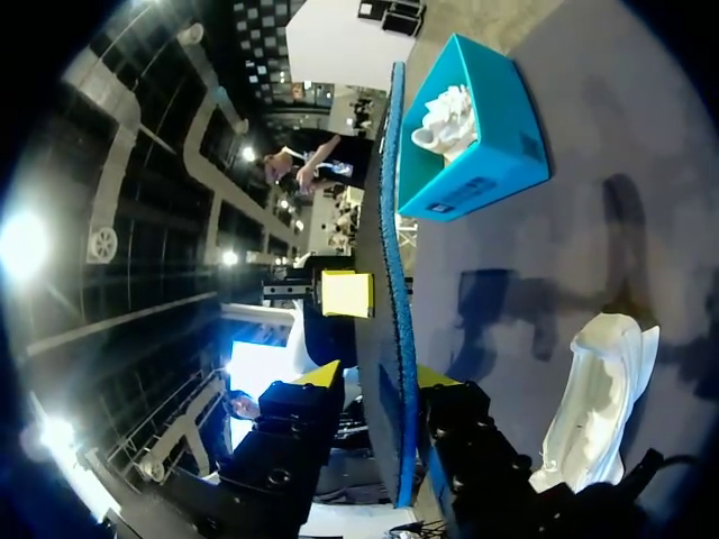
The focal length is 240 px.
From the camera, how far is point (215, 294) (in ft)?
16.840

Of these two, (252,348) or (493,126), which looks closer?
(493,126)

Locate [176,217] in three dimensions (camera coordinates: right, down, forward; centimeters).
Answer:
(-426.6, -126.4, 363.6)

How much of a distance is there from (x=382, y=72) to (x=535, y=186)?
5.759 meters

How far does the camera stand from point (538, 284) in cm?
29.5

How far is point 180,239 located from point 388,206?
575.1cm

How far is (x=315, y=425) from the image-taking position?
0.213 ft

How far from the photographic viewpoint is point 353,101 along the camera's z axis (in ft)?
17.579

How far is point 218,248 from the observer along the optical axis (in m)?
5.183

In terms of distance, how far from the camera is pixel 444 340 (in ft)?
1.893

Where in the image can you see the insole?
(393, 225)

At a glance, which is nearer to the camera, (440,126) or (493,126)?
(493,126)

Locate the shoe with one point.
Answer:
[595,383]

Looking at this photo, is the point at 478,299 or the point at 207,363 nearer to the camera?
the point at 478,299

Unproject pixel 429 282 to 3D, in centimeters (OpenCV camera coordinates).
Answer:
(16.4, 1.9, 70.4)

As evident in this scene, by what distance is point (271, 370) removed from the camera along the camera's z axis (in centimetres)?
158.5

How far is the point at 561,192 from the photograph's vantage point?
24.5 cm

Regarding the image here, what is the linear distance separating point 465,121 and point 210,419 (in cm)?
697.2

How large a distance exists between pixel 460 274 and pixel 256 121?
26.042 ft
